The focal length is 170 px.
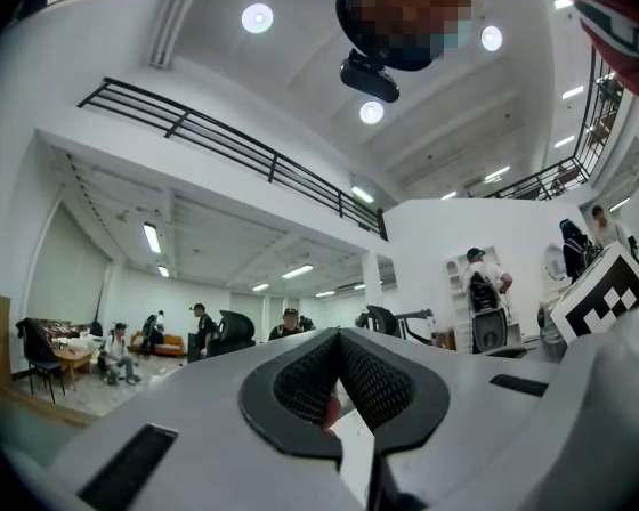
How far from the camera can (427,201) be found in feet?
10.440

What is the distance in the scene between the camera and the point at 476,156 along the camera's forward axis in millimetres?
4345

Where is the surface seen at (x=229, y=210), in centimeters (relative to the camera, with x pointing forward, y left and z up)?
(218.6, 123.0, 60.0)

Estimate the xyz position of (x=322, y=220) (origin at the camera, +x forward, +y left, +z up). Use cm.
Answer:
(246.6, -3.9, 50.6)

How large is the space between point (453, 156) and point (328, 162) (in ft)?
16.074

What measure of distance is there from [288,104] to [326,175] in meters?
1.766

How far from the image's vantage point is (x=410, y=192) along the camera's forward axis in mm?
6443

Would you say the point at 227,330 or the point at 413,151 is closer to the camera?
the point at 227,330

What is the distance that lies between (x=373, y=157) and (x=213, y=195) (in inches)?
206.06

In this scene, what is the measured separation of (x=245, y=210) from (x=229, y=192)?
286mm

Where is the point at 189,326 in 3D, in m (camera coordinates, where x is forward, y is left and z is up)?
(4.642, 4.090, -2.280)

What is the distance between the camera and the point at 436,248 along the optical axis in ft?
9.424

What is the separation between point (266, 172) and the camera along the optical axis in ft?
7.279

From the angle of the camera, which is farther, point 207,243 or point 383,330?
point 207,243

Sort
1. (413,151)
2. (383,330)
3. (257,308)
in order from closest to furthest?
(383,330), (413,151), (257,308)

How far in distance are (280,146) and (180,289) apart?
5.149 metres

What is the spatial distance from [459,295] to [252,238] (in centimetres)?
369.8

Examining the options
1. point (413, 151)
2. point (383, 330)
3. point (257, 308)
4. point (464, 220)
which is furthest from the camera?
point (257, 308)

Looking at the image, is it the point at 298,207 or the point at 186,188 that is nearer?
the point at 186,188

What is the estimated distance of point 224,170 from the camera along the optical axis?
1.633 m

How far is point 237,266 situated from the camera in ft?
13.489

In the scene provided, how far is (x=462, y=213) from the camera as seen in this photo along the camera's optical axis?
2.543 m

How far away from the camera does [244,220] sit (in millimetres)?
2419
